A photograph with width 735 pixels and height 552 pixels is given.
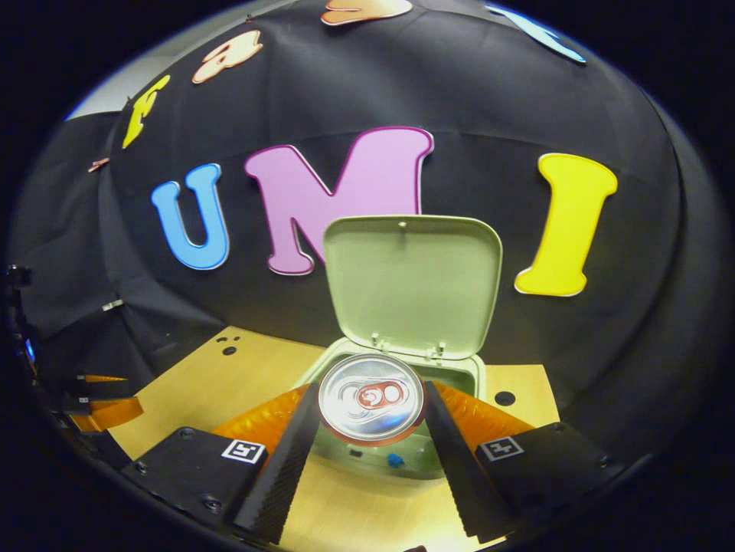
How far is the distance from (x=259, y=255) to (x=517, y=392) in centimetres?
71.6

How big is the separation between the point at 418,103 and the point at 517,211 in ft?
0.791

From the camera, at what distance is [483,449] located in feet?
0.194

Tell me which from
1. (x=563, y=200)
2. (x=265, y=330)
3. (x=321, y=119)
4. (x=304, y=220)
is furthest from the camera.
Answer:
(x=265, y=330)

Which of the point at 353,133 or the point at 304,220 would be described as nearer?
the point at 353,133

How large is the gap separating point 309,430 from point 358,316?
0.716 ft

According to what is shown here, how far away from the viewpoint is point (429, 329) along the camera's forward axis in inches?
11.23

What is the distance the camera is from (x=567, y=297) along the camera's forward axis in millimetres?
366

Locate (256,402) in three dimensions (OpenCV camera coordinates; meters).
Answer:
(-0.273, 0.348, 0.483)

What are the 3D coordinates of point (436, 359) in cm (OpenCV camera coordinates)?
(9.0, 12.2, 29.5)

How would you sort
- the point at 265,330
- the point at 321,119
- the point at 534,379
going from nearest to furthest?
1. the point at 321,119
2. the point at 534,379
3. the point at 265,330

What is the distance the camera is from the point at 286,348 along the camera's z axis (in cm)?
71.5

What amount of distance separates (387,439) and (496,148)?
15.65 inches

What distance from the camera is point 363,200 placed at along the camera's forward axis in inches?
14.97

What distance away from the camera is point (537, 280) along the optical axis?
371mm

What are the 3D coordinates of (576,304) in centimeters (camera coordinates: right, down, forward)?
(42.9, 6.1, 36.5)

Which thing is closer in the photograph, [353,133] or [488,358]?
[353,133]

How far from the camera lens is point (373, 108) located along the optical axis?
29.5 centimetres

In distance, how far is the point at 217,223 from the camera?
48.2cm

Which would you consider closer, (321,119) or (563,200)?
(563,200)

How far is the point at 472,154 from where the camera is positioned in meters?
0.296

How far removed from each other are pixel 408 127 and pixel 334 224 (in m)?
0.211

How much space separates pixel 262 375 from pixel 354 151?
0.643 meters
